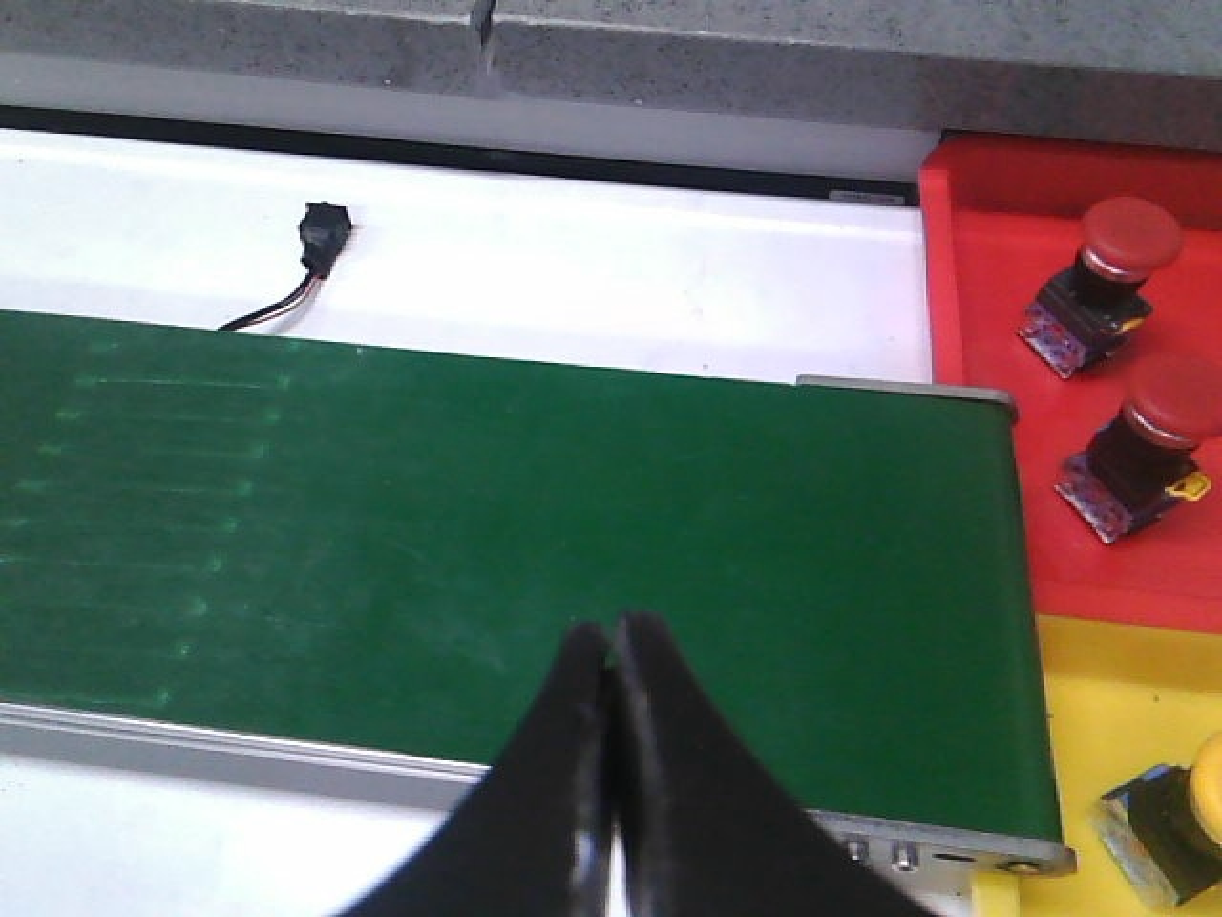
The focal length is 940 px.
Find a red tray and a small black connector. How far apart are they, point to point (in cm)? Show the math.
Red tray: at (1003, 199), depth ≈ 46.9 cm
Small black connector: at (325, 228), depth ≈ 47.1 cm
Gap across the image ≈ 33.7 cm
Depth gap = 47.1 - 46.9 = 0.2 cm
Total distance = √(gap across the image² + depth gap²) = √(33.7² + 0.2²) = 33.7 cm
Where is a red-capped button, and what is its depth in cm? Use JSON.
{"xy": [1131, 234], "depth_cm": 36.6}
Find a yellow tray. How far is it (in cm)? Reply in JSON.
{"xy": [1135, 692], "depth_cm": 34.5}
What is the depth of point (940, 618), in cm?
29.5
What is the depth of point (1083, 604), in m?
0.334
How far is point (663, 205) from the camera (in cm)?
49.2
